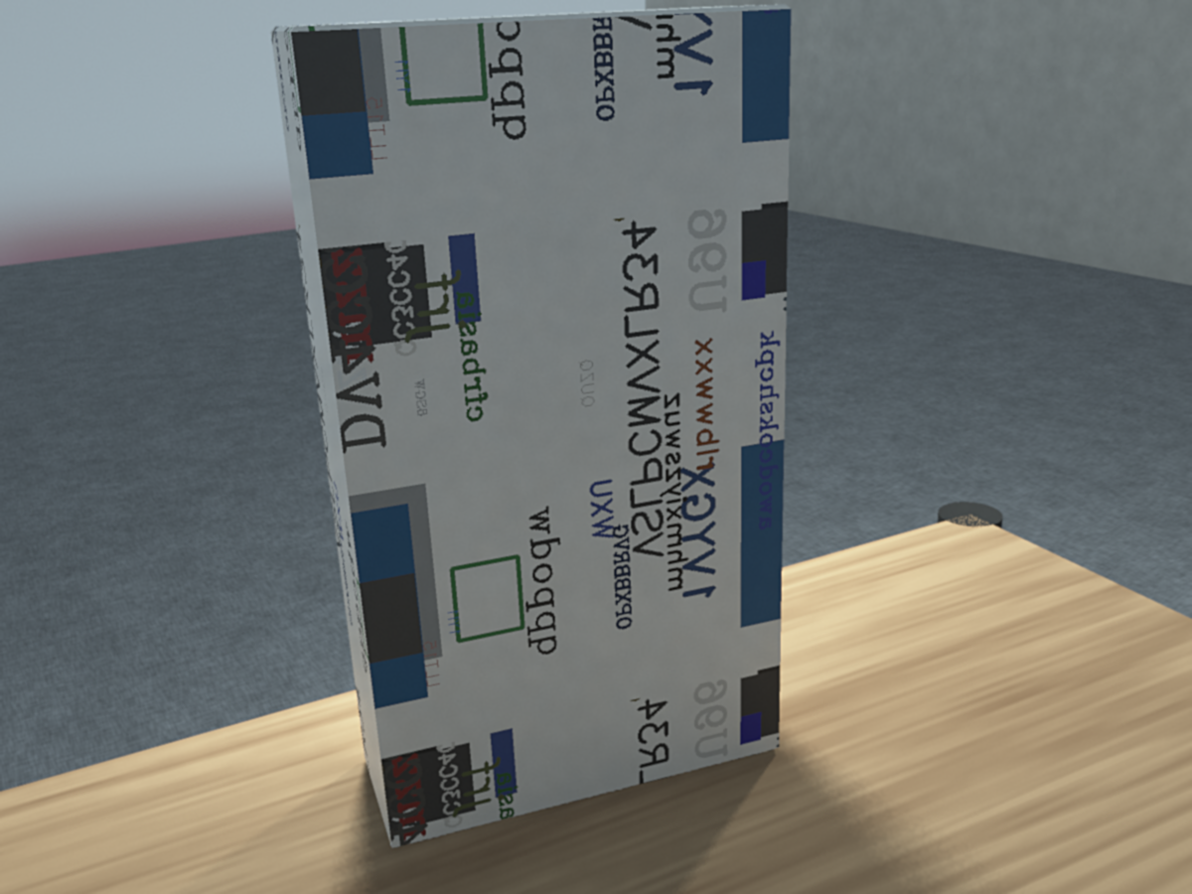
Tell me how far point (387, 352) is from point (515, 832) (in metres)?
0.11

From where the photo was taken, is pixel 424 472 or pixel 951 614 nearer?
pixel 424 472

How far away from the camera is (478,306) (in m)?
0.22

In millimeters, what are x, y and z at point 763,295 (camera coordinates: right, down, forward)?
(34, -30, 237)

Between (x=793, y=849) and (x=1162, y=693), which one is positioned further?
(x=1162, y=693)

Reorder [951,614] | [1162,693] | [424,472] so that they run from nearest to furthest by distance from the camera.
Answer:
[424,472]
[1162,693]
[951,614]

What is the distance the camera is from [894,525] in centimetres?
176.2

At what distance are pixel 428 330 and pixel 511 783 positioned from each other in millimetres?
102

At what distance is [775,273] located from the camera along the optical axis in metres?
0.24

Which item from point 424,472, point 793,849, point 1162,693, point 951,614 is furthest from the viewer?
point 951,614

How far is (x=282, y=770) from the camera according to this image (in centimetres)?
27.8

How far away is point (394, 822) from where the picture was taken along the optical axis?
247 millimetres

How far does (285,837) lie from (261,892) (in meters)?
0.02

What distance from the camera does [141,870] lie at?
247 millimetres

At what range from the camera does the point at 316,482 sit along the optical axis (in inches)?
79.65

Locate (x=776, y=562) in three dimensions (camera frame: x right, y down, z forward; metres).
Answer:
(0.040, 0.025, 0.260)

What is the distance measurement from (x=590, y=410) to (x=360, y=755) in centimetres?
11.0

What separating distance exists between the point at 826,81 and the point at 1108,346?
186.7 centimetres

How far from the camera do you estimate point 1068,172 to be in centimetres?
333.2

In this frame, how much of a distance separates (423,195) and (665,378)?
0.199ft

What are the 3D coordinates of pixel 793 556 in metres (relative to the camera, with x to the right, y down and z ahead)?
(0.281, 0.156, 1.679)

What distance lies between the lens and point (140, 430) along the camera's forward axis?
7.609ft
